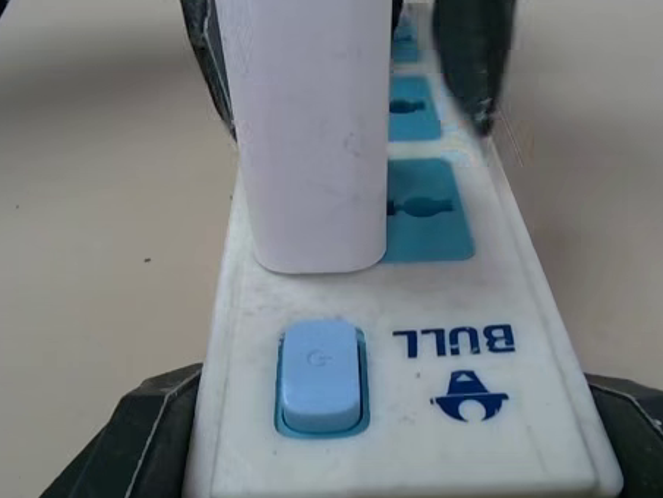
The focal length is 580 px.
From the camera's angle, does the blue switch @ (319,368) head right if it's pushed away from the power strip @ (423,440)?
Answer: no
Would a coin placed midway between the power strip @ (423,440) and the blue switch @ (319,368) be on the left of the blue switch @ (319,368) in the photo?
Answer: no
